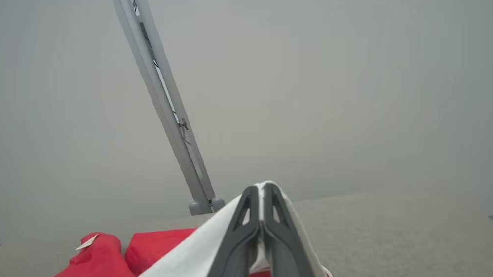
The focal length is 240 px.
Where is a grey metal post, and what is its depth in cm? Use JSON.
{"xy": [173, 117], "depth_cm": 66.6}
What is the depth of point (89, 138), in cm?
70.5
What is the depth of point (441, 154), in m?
0.617
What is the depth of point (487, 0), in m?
0.470
